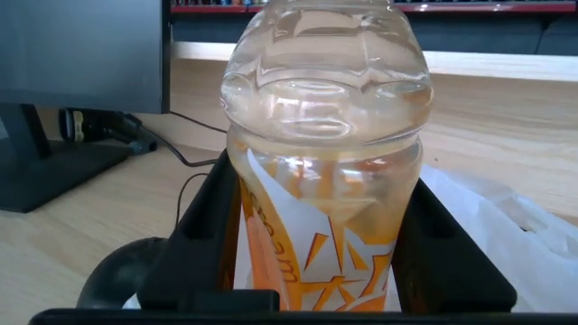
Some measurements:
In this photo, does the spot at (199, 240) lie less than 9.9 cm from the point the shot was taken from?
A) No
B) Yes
B
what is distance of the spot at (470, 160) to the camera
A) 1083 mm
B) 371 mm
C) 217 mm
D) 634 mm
B
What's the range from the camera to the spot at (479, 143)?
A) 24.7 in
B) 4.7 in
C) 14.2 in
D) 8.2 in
C
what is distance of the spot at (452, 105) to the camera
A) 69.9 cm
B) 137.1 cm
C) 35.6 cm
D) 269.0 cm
C
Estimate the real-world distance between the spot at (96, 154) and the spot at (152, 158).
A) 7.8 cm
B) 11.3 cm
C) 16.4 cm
A
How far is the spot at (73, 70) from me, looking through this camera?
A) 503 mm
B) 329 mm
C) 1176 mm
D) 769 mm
B
